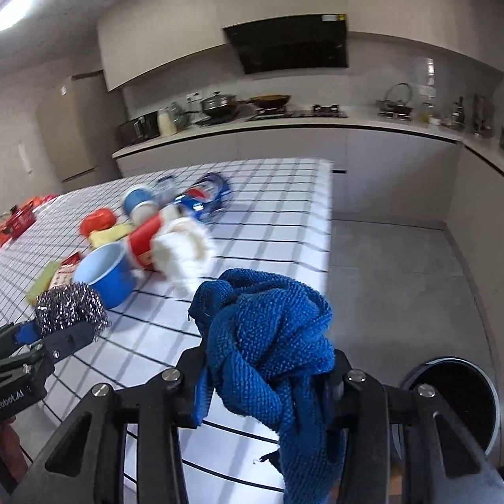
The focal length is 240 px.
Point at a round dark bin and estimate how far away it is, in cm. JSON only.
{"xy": [440, 374], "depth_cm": 33.1}
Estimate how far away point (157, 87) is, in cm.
174.3
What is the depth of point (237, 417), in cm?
15.6
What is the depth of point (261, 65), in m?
1.432
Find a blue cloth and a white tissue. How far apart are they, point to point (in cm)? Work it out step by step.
Blue cloth: pixel (262, 322), depth ≈ 9.1 cm
White tissue: pixel (183, 247), depth ≈ 23.0 cm
Offset in the image plane ≈ 8.6 cm
Depth offset = 23.0 - 9.1 = 13.9 cm
Distance = √(offset in the image plane² + depth offset²) = √(8.6² + 13.9²) = 16.3 cm
